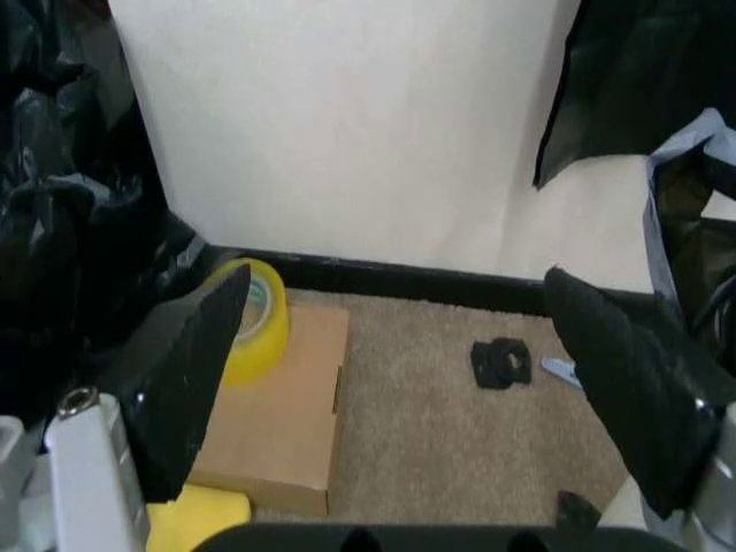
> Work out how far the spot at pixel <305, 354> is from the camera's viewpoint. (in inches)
About 18.5 inches from the camera.
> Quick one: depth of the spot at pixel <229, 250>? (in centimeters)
It's about 57.6 centimeters away.
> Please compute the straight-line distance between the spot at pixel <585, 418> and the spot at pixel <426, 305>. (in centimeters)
It comes to 24.8 centimeters.
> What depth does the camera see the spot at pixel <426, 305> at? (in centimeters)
Close to 59.2 centimeters.
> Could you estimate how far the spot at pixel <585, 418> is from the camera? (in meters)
That's 0.507 meters.
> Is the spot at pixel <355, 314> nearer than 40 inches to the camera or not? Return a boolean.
True
